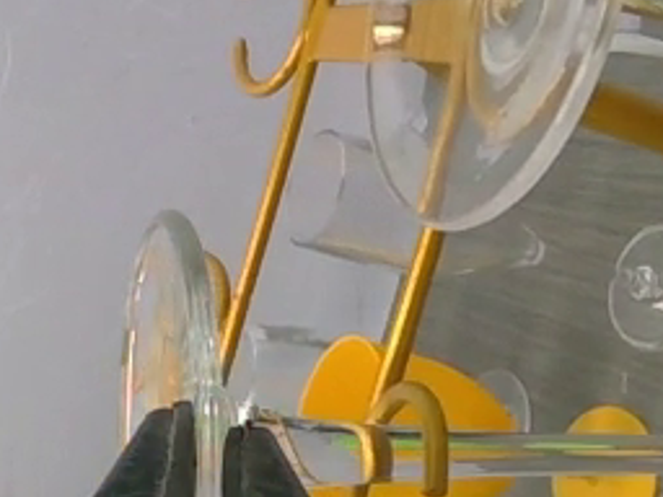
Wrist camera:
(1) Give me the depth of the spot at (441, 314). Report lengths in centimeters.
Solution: Roughly 77.0 centimeters.
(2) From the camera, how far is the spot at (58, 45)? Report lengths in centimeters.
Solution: Roughly 75.2 centimeters.
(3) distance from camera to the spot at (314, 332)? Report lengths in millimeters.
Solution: Roughly 853 millimeters.
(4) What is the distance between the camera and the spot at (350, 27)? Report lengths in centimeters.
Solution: Roughly 23.3 centimeters.
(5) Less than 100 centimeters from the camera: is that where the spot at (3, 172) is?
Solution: Yes.
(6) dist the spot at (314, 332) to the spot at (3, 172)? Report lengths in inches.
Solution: Roughly 10.3 inches.
